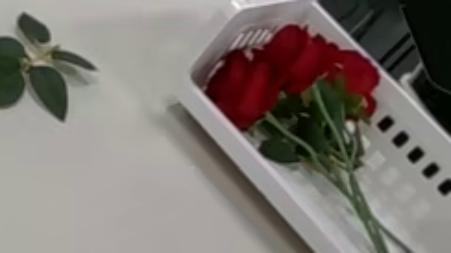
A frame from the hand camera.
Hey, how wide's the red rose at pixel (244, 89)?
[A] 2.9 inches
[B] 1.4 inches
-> A
